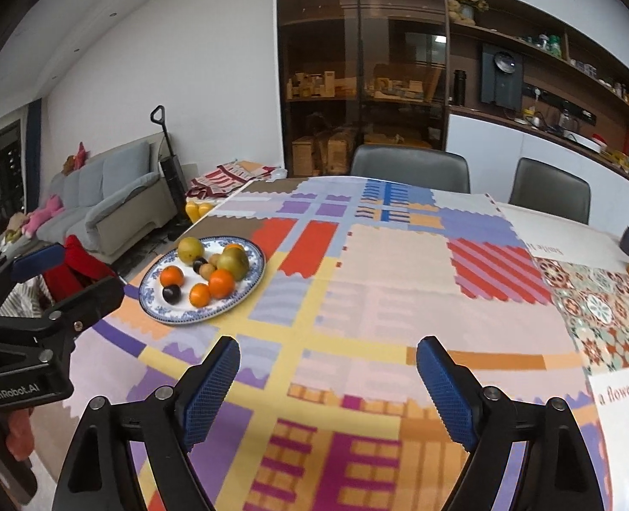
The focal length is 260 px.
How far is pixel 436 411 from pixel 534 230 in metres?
0.555

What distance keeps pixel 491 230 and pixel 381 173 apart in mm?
368

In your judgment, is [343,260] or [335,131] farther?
[335,131]

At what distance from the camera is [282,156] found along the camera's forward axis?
1.356m

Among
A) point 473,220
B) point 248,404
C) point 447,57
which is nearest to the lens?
point 248,404

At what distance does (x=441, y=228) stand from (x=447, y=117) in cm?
79.4

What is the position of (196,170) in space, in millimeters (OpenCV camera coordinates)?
(-954, -690, 1900)

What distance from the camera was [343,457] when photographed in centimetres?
17.5

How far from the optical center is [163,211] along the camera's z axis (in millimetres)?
1941

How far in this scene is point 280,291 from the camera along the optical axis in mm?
360

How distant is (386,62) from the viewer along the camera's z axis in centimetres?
107.7

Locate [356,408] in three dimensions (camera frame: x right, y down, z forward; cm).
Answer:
(3.8, 14.4, 21.6)

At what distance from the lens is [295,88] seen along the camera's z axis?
3.958ft

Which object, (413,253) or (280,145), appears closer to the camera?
(413,253)

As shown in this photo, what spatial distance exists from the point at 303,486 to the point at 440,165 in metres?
0.805

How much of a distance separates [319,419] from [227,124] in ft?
6.196

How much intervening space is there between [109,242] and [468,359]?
2033mm

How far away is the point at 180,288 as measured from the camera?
36.8 centimetres

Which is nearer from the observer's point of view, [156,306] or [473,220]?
[156,306]

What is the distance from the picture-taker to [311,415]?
0.697ft

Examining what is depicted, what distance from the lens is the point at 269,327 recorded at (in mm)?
306

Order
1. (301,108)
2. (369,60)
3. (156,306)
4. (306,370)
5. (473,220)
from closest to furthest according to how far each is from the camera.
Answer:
(306,370)
(156,306)
(473,220)
(369,60)
(301,108)

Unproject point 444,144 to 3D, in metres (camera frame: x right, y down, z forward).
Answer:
(0.586, -0.518, 1.021)
